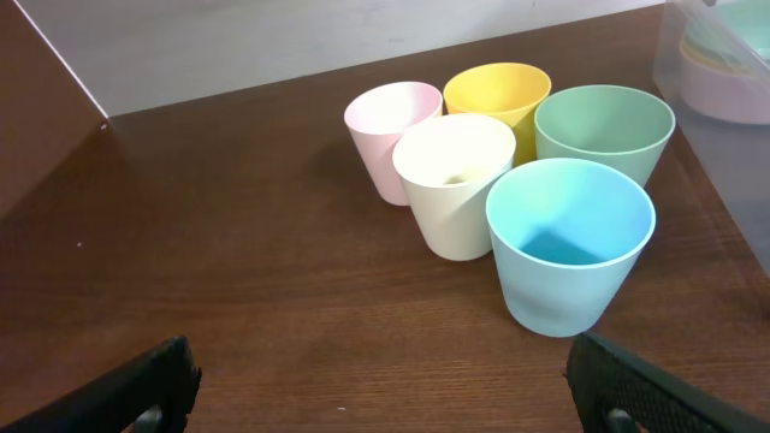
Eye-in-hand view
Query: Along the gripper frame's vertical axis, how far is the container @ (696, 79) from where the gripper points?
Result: up: 0.036 m
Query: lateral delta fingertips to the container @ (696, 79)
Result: right: 0.239 m
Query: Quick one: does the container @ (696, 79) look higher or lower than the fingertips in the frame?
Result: higher
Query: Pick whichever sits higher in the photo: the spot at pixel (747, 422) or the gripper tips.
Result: the gripper tips
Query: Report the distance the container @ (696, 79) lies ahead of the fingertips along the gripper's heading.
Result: 0.246 m
